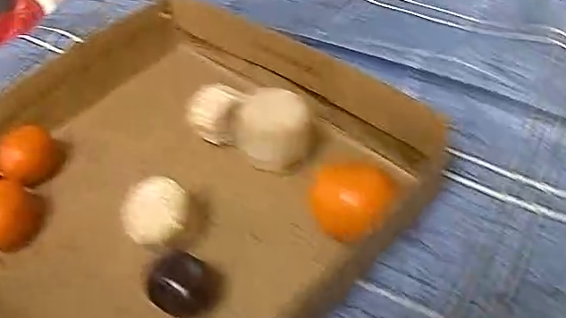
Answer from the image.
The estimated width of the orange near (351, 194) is 0.03 metres.
